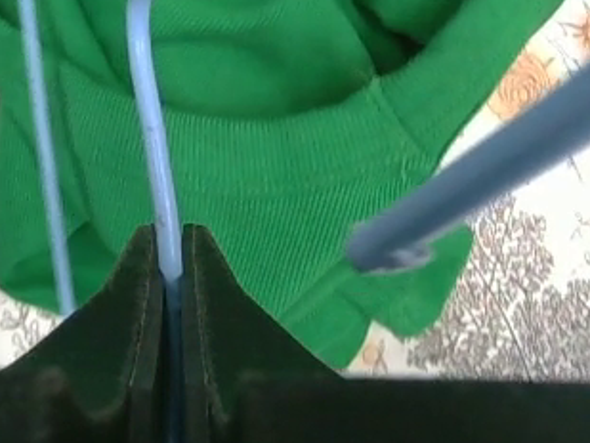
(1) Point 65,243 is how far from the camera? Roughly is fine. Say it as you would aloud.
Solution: Twenty-five centimetres
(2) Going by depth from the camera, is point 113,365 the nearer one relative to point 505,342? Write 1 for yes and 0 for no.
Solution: 1
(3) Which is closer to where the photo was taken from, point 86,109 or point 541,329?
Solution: Point 86,109
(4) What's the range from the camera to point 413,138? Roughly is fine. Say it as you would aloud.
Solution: Twenty-two centimetres
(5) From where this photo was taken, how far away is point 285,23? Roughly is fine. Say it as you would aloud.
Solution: Twenty-three centimetres
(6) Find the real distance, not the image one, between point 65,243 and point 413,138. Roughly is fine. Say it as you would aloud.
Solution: Twelve centimetres
